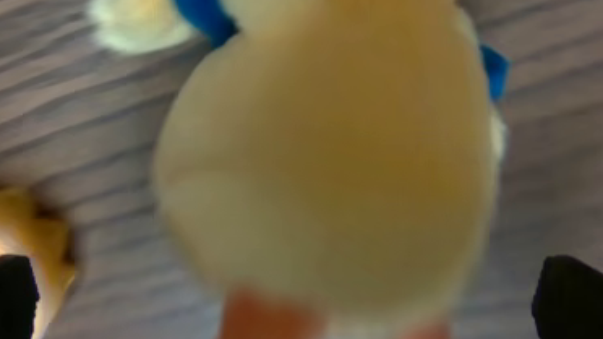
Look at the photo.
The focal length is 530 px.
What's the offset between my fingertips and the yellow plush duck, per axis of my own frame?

Reaching the yellow plush duck means the fingers travel 9 millimetres right, 29 millimetres up and 3 millimetres forward.

